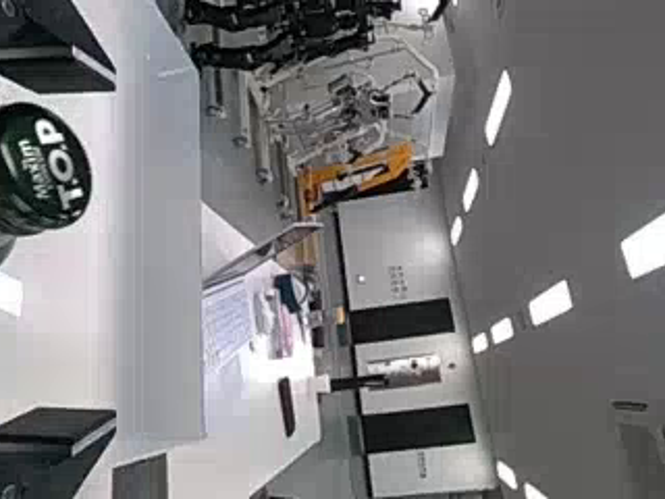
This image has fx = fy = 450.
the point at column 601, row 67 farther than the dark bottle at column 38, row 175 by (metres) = 3.09
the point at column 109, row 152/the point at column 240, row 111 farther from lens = point at column 240, row 111
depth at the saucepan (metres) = no saucepan in this image
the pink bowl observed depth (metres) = pink bowl not found
